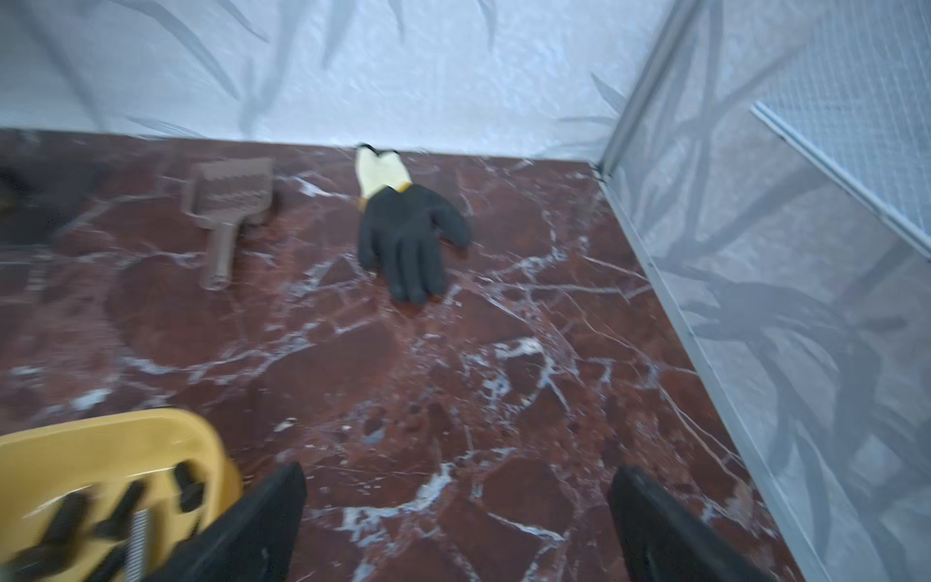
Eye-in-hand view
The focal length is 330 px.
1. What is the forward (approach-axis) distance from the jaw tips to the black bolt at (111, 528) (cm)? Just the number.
6.2
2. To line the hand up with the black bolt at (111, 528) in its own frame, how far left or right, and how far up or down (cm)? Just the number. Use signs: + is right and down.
[-22.5, 13.6]
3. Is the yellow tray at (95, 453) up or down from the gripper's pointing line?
down
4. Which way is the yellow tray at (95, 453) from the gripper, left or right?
left
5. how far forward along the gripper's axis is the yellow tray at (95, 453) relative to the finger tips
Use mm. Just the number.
88
